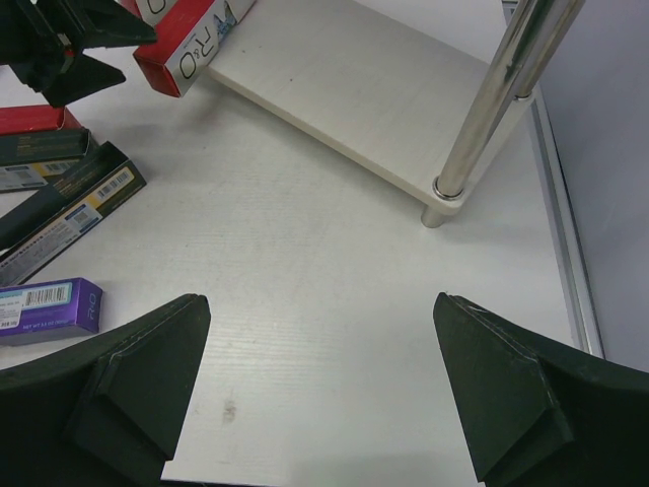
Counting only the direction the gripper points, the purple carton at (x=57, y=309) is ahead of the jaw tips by 10.6 centimeters.
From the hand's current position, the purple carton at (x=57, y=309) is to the left.
